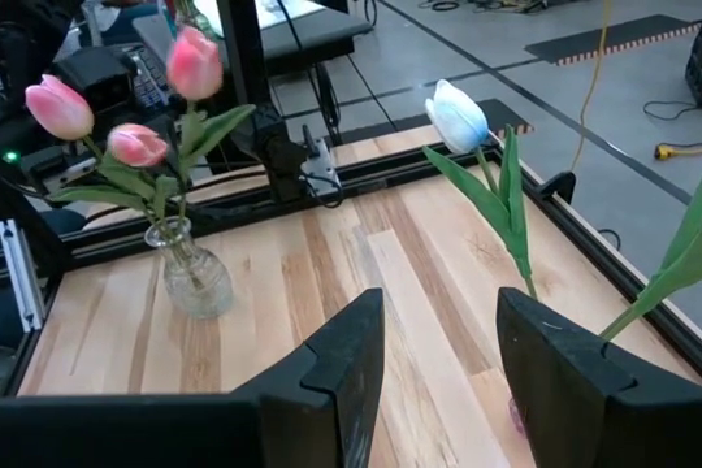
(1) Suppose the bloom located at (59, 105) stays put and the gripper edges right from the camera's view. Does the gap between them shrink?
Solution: No
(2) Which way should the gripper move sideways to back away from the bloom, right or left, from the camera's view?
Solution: Right
